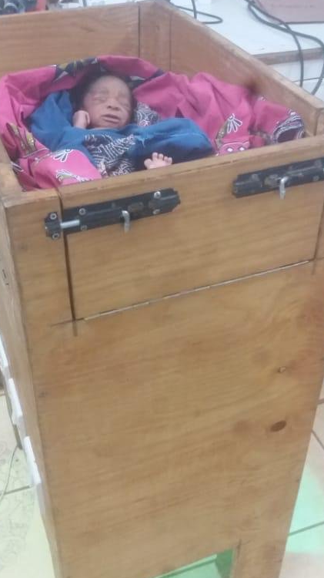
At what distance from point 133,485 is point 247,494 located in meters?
0.20

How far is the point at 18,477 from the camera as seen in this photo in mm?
1287

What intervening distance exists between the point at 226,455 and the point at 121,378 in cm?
24

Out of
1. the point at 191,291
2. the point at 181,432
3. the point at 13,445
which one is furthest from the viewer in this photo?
the point at 13,445

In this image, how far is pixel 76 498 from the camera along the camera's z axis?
75 centimetres

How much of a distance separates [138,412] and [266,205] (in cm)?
28

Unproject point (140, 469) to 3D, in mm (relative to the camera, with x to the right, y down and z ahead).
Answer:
(-26, 221, 774)

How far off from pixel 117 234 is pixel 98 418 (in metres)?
0.24

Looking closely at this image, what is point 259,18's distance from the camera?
1.40m

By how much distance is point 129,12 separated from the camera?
99 cm

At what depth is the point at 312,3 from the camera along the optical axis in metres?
1.47

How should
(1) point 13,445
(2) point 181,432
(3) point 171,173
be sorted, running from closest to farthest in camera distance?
(3) point 171,173 < (2) point 181,432 < (1) point 13,445

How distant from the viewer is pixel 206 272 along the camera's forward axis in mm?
629

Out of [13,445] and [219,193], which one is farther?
[13,445]

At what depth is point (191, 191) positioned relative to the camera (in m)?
0.56

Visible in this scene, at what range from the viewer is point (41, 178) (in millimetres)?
681

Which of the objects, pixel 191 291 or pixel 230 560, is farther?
pixel 230 560

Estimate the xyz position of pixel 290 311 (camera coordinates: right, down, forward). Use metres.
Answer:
(0.15, 0.03, 0.72)

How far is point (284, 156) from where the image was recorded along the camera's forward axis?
22.7 inches

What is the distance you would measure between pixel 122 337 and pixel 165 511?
1.08ft

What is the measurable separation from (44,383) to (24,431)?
36 centimetres

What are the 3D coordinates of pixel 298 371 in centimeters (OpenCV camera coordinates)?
(17, 10, 79)

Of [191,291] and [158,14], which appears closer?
[191,291]
